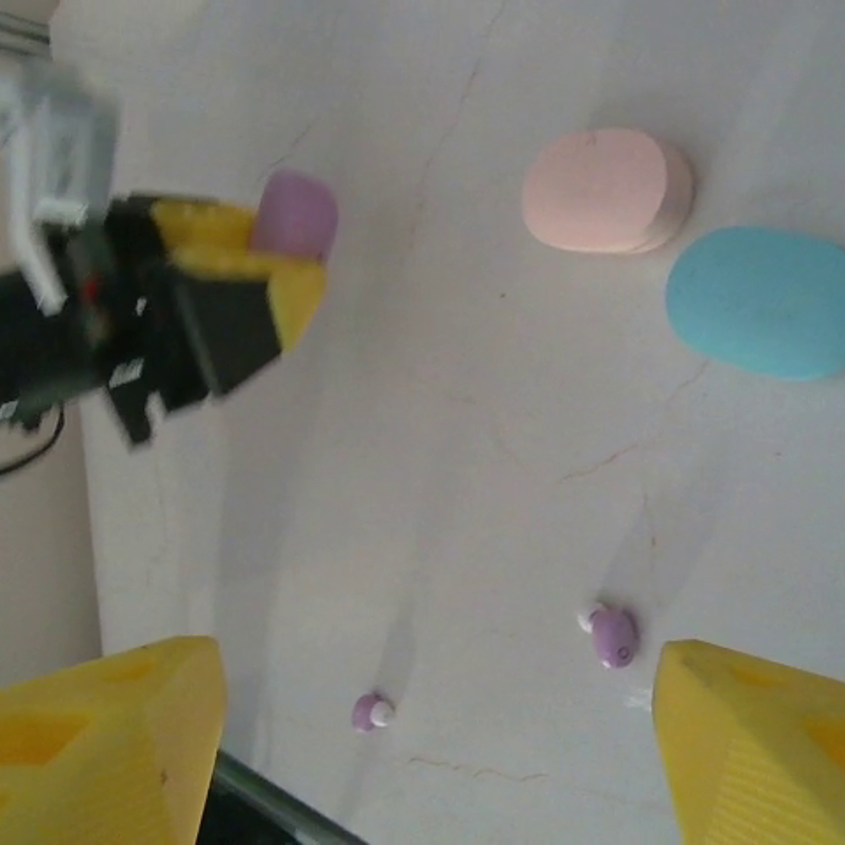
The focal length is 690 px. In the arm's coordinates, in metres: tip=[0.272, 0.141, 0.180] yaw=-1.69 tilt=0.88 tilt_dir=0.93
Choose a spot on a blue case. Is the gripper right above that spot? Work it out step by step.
Blue case: at (775, 300)
Spot straight below the gripper: (837, 507)
Offset right in the image ≈ -0.011 m
Offset up in the image ≈ 0.061 m
Image right, in the arm's axes = (cos(yaw), sin(yaw)) = (cos(-1.69), sin(-1.69)) = (-0.119, -0.993)
Image up, in the arm's axes = (-sin(yaw), cos(yaw)) = (0.993, -0.119)
Move = offset right × image right + offset up × image up = -0.011 × (-0.119, -0.993) + 0.061 × (0.993, -0.119) = (0.062, 0.004) m
New position = tip + move = (0.272, 0.141) + (0.062, 0.004) = (0.334, 0.145) m
Length of the move = √(0.062² + 0.004²) = 0.062 m
Lined up (within 0.02 m)? 0.062 ≥ 0.02, so no
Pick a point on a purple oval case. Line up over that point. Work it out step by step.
Purple oval case: at (296, 215)
Spot straight below the gripper: (837, 507)
Offset right in the image ≈ -0.187 m
Offset up in the image ≈ 0.105 m
Image right, in the arm's axes = (cos(yaw), sin(yaw)) = (cos(-1.69), sin(-1.69)) = (-0.119, -0.993)
Image up, in the arm's axes = (-sin(yaw), cos(yaw)) = (0.993, -0.119)
Move = offset right × image right + offset up × image up = -0.187 × (-0.119, -0.993) + 0.105 × (0.993, -0.119) = (0.127, 0.173) m
New position = tip + move = (0.272, 0.141) + (0.127, 0.173) = (0.399, 0.314) m
Length of the move = √(0.127² + 0.173²) = 0.215 m
Lined up to begin with (within 0.02 m)? 0.215 ≥ 0.02, so no
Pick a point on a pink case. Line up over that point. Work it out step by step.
Pink case: at (606, 192)
Spot straight below the gripper: (837, 507)
Offset right in the image ≈ -0.066 m
Offset up in the image ≈ 0.101 m
Image right, in the arm's axes = (cos(yaw), sin(yaw)) = (cos(-1.69), sin(-1.69)) = (-0.119, -0.993)
Image up, in the arm's axes = (-sin(yaw), cos(yaw)) = (0.993, -0.119)
Move = offset right × image right + offset up × image up = -0.066 × (-0.119, -0.993) + 0.101 × (0.993, -0.119) = (0.108, 0.054) m
New position = tip + move = (0.272, 0.141) + (0.108, 0.054) = (0.380, 0.195) m
Length of the move = √(0.108² + 0.054²) = 0.121 m
Lined up to begin with (within 0.02 m)? 0.121 ≥ 0.02, so no
